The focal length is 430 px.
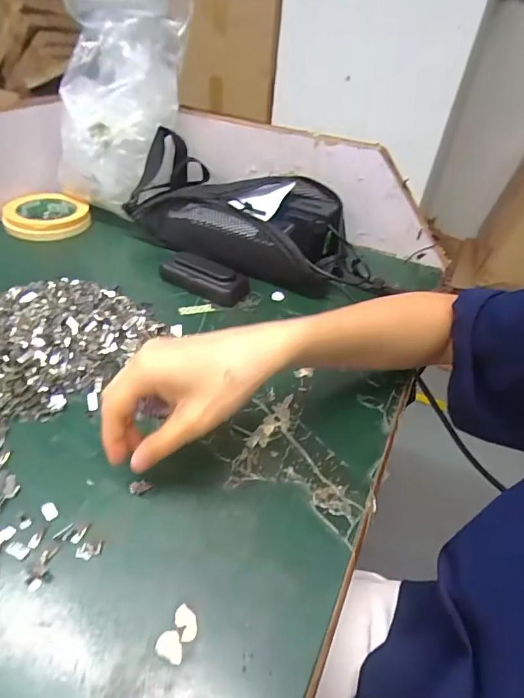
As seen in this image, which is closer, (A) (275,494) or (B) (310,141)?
(A) (275,494)

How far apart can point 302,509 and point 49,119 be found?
0.608m

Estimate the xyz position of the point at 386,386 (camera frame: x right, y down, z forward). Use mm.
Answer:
(117, 35, 404)

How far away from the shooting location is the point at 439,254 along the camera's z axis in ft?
1.916

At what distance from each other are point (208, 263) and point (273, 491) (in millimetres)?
288

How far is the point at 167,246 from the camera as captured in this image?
22.23 inches

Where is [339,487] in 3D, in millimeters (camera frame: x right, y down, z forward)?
(57, 102, 316)

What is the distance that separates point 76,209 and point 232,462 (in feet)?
1.572

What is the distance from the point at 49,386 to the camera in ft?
1.179

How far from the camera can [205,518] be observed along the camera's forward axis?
0.945 feet

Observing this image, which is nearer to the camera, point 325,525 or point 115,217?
point 325,525

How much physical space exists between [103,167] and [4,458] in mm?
397

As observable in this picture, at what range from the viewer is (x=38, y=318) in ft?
1.303

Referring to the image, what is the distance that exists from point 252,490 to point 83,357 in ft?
0.642

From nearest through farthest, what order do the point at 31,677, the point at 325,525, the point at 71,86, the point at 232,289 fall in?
the point at 31,677 < the point at 325,525 < the point at 232,289 < the point at 71,86

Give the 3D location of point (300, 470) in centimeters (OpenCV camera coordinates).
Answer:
(2.9, 9.2, 32.4)

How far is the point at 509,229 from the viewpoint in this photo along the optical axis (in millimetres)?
1264

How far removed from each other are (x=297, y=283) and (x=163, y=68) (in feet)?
1.059

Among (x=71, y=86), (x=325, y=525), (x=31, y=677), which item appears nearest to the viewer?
(x=31, y=677)

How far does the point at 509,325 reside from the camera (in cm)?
31.8

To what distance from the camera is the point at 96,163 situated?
548 millimetres

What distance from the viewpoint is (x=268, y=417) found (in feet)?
1.182

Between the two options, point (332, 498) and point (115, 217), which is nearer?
point (332, 498)
